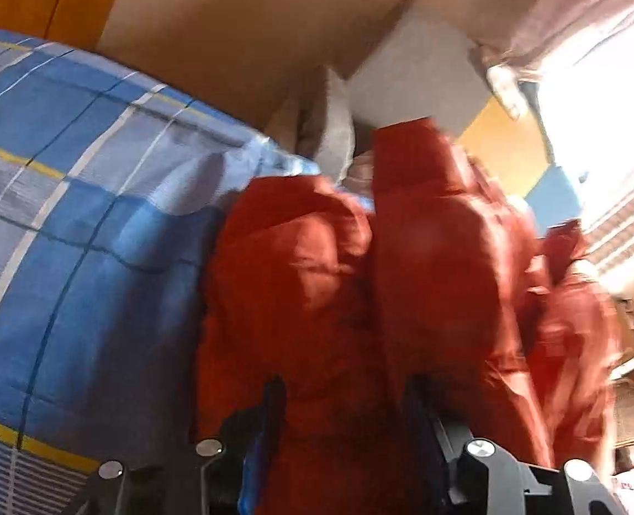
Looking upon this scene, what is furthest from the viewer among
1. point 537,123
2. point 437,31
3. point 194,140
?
point 537,123

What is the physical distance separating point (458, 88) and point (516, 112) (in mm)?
239

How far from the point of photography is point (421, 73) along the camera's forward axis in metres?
0.848

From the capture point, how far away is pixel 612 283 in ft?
5.813

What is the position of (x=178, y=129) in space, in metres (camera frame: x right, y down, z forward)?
(-0.122, -0.116, 0.270)

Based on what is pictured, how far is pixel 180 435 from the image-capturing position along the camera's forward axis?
0.139m

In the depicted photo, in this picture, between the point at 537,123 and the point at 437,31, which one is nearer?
the point at 437,31

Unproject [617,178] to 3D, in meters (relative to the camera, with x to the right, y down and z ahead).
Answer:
(1.319, -0.419, 1.056)

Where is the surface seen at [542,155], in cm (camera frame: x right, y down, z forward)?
(80.0, -40.2, 100.6)

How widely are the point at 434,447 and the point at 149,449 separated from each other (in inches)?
5.01

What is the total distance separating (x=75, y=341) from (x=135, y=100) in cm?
22.9

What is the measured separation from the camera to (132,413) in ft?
0.432

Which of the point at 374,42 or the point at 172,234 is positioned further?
the point at 374,42

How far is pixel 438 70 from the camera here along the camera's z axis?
0.844 metres

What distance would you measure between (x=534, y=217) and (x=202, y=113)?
128.4cm

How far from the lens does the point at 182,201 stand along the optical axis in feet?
0.750

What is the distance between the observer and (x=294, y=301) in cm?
14.4

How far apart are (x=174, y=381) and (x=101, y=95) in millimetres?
257

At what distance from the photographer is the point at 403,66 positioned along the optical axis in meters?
0.836

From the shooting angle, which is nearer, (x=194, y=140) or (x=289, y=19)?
(x=194, y=140)

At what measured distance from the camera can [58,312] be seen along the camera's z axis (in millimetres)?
135

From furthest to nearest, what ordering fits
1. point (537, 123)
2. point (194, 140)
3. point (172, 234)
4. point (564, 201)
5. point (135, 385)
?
point (564, 201) → point (537, 123) → point (194, 140) → point (172, 234) → point (135, 385)

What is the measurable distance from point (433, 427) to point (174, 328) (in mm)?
144
